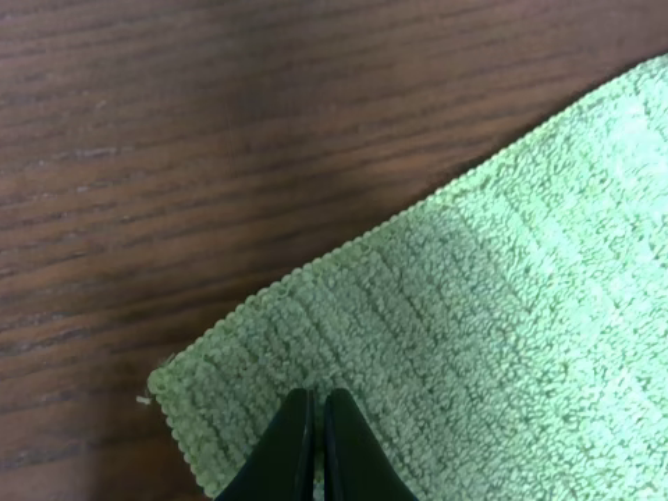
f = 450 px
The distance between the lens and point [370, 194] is 11 centimetres.
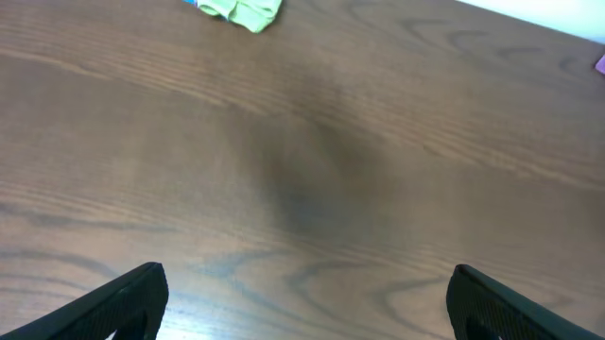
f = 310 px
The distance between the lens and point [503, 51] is 58 centimetres.
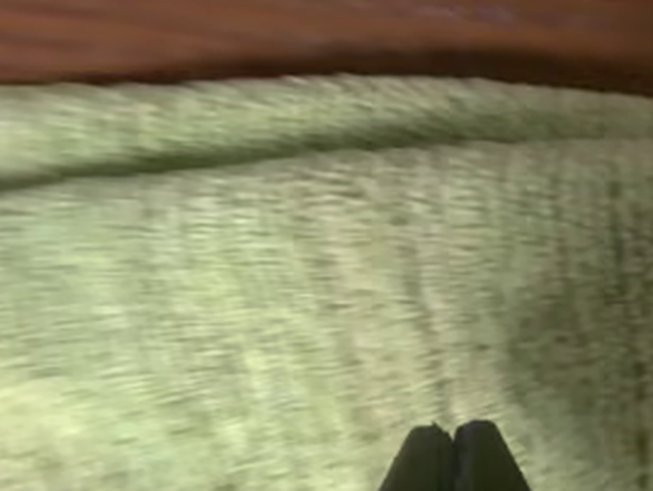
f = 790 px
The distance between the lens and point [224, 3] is 15 centimetres.
